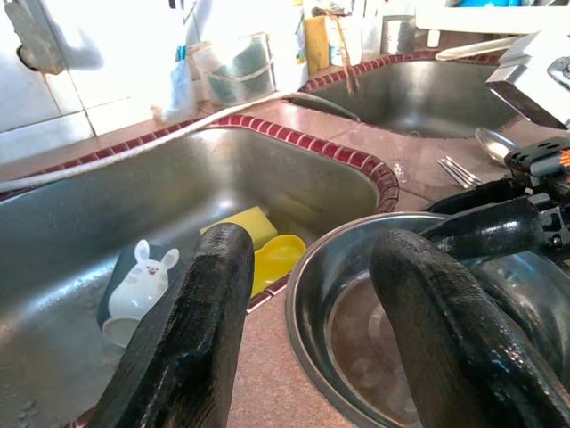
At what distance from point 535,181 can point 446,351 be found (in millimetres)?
172

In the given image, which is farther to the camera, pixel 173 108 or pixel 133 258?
pixel 173 108

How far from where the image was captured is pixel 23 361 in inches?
15.11

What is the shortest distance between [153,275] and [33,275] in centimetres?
16.0

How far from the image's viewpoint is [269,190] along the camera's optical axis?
20.62 inches

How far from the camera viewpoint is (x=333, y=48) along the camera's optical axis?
2.331ft

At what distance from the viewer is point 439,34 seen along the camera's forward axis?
30.37 inches

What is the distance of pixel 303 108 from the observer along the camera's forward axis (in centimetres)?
52.4

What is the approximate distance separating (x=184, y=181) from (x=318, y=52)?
0.37 m

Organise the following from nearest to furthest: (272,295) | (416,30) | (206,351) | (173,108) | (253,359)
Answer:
(206,351)
(253,359)
(272,295)
(173,108)
(416,30)

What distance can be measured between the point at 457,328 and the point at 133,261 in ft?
1.30

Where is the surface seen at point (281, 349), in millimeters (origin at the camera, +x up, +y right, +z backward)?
(-73, -4, -194)

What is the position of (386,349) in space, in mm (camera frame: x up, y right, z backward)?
(-71, 51, -187)

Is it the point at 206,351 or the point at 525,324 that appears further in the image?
the point at 525,324

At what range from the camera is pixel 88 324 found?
42.3cm

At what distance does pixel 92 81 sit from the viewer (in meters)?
0.48

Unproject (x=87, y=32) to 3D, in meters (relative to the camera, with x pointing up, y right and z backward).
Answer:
(0.233, -0.259, -0.460)

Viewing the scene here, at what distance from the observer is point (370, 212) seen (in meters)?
0.35

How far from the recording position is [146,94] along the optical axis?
1.646ft

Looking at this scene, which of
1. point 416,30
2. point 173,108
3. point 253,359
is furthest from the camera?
point 416,30

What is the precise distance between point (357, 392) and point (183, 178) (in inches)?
16.53

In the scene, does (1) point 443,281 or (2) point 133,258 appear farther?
(2) point 133,258

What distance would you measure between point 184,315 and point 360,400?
0.13 metres
